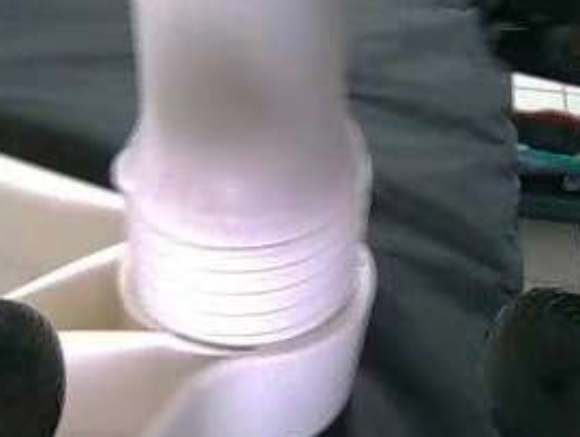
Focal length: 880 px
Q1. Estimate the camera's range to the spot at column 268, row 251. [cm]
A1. About 19.5 cm.

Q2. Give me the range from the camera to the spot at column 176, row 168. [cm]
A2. About 19.1 cm.

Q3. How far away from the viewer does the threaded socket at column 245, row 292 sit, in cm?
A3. About 19.8 cm.

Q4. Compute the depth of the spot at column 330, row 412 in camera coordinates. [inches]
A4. About 8.9 in.

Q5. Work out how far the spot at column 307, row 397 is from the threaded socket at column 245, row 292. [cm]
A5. About 3.6 cm.

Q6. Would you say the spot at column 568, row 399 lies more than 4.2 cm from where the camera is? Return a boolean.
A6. True

